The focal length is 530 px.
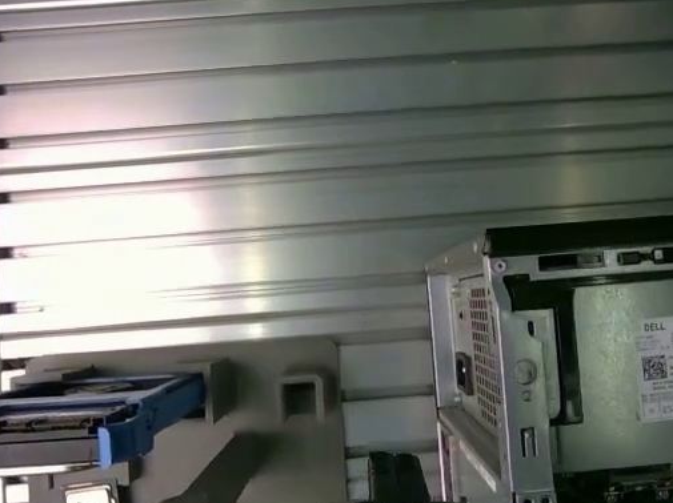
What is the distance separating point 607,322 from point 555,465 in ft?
0.205

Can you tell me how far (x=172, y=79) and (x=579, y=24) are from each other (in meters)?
0.303

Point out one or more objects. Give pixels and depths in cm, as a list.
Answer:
- disk (51, 419): 22.2 cm

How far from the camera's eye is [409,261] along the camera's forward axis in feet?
1.233

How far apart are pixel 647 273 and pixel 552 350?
0.053 m

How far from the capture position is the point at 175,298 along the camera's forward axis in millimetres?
378

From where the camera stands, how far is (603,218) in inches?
14.77

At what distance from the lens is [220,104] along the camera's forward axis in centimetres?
39.1

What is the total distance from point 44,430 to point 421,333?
9.35 inches

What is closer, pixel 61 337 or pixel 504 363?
pixel 504 363

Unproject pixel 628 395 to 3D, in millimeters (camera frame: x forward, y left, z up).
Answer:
(209, -121, -60)

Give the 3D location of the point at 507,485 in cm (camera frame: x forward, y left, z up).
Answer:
(19.8, -6.7, -9.1)

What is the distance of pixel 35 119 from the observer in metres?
0.393

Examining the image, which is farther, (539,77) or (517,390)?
(539,77)

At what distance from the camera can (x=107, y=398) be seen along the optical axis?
0.830 feet

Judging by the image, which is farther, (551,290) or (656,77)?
(656,77)

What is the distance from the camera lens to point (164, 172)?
387 millimetres

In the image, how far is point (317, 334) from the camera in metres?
0.373
